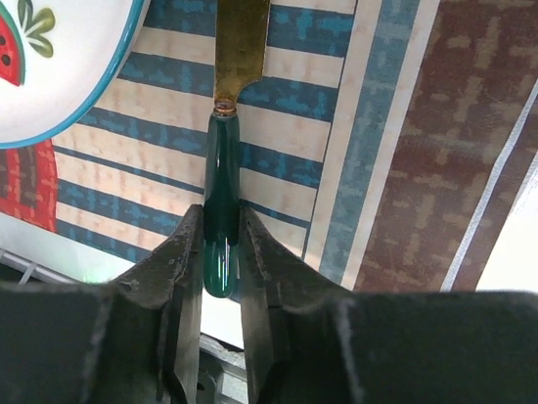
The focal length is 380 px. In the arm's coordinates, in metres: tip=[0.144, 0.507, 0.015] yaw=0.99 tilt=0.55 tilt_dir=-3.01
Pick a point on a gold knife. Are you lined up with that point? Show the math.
Gold knife: at (243, 13)
Where the gripper would land: (223, 212)
Error right in the picture ≈ 0.007 m
Error up in the picture ≈ 0.073 m
Picture right, in the arm's axes = (cos(yaw), sin(yaw)) = (cos(0.99), sin(0.99)) = (0.549, 0.836)
Picture up, in the arm's axes = (-sin(yaw), cos(yaw)) = (-0.836, 0.549)
Move = error right × picture right + error up × picture up = 0.007 × (0.549, 0.836) + 0.073 × (-0.836, 0.549) = (-0.057, 0.046) m
New position = tip + move = (0.144, 0.507) + (-0.057, 0.046) = (0.087, 0.553) m
Length of the move = √((-0.057)² + 0.046²) = 0.073 m
Lined up (within 0.02 m)? 0.073 ≥ 0.02, so no
